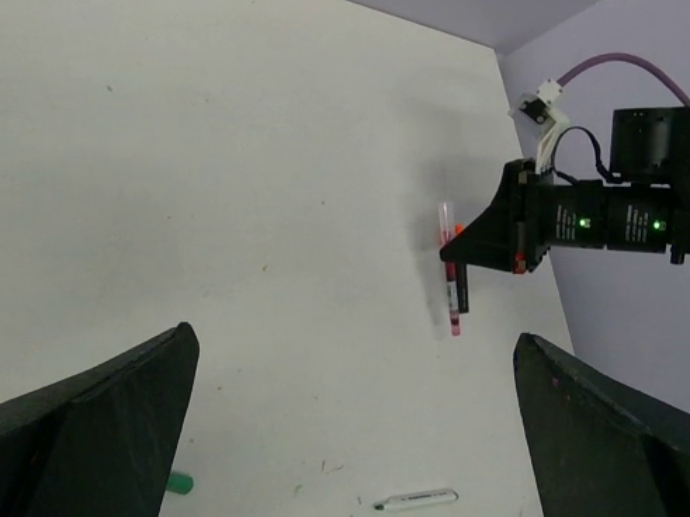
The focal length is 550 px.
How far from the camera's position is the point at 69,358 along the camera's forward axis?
36.6cm

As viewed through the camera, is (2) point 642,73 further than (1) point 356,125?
Yes

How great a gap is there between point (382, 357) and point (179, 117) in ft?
0.95

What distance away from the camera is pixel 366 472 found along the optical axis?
49.9 cm

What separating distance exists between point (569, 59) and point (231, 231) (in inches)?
24.37

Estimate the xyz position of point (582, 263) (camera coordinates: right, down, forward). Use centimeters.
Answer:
(36.6, 0.8, 82.7)

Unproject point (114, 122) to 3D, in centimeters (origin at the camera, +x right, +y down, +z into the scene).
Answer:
(-17.3, -10.2, 42.7)

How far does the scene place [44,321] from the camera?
363 mm

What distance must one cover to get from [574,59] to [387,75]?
1.104 feet

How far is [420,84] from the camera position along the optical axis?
2.300 ft

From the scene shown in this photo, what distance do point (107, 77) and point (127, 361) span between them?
0.38 m

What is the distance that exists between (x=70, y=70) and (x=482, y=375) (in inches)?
20.11

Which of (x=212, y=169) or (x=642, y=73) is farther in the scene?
(x=642, y=73)

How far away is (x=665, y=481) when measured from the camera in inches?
2.66

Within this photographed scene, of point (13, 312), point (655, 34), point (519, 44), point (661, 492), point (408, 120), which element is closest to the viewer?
point (661, 492)

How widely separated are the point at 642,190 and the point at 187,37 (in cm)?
40.4

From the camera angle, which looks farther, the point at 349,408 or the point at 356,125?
the point at 356,125

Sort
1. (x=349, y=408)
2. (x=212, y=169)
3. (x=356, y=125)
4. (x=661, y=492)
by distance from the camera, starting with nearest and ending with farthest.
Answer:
1. (x=661, y=492)
2. (x=212, y=169)
3. (x=349, y=408)
4. (x=356, y=125)

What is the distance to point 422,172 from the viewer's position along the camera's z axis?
0.66 metres

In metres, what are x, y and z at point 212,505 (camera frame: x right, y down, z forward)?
(-0.097, 0.181, 0.402)

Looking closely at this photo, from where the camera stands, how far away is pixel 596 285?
815mm

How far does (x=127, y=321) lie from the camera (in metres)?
0.40

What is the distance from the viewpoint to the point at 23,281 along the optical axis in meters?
0.36
